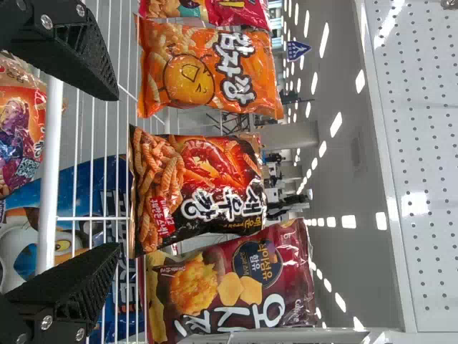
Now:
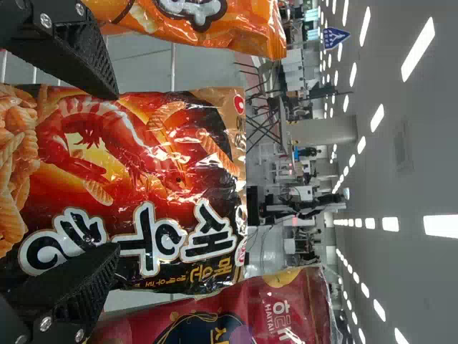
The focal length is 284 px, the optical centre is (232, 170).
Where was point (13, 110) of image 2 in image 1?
[164, 147]
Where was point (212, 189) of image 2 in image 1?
[251, 181]
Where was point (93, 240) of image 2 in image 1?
[209, 204]
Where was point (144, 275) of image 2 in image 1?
[229, 221]
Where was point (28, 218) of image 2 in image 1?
[182, 193]
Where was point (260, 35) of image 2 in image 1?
[272, 108]
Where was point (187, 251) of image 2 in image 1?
[243, 210]
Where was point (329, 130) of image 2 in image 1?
[293, 135]
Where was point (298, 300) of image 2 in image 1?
[294, 233]
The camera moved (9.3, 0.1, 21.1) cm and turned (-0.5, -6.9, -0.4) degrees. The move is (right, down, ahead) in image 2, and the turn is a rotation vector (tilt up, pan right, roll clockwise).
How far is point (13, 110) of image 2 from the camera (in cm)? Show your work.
Match in image 1: (164, 147)
Lens distortion: small
Without the rotation = (164, 147) rotated by (0.5, 6.9, 0.4) degrees = (199, 145)
Parallax in x = 199 − 13 = 186 px
Pixels from centre = 199 − 232 = -33 px
Depth = (focal length × move right − pixels from centre × move ahead) / parallax = (284 × 9.3 − (-33) × 21.1) / 186 = (2641.2 − (-696.3)) / 186 = 3337.5 / 186 = 17.9 cm
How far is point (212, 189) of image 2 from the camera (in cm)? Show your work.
Match in image 1: (251, 181)
Lens distortion: small
Without the rotation = (251, 181) rotated by (0.5, 6.9, 0.4) degrees = (286, 179)
Parallax in x = 286 − 212 = 74 px
Pixels from centre = 286 − 232 = 54 px
Depth = (focal length × move right − pixels from centre × move ahead) / parallax = (284 × 9.3 − 54 × 21.1) / 74 = (2641.2 − 1139.4) / 74 = 1501.8 / 74 = 20.3 cm
